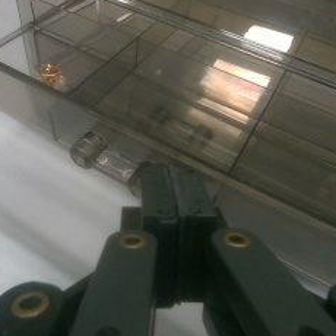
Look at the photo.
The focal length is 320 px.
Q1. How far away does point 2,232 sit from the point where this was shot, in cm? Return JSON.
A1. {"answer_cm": 17.8}

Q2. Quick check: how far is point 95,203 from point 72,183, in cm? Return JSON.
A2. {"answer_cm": 2.3}

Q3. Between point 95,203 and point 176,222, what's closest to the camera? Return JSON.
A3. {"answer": "point 176,222"}

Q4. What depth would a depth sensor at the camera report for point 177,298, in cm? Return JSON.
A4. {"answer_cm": 8.3}

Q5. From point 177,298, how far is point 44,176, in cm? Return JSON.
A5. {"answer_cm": 15.4}

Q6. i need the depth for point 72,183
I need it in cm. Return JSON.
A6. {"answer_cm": 20.7}

